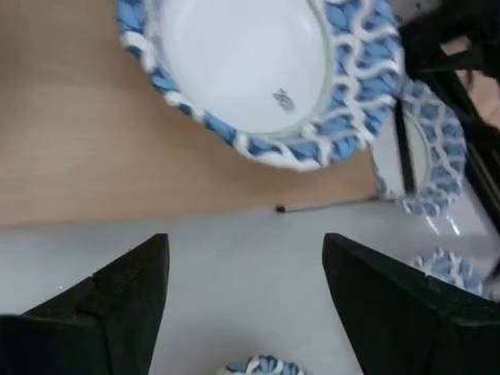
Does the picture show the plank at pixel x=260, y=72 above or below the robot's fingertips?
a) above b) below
a
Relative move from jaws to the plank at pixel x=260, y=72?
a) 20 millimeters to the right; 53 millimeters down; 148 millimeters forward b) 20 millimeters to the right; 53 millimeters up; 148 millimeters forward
b
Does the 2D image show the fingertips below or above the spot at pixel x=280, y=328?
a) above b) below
a
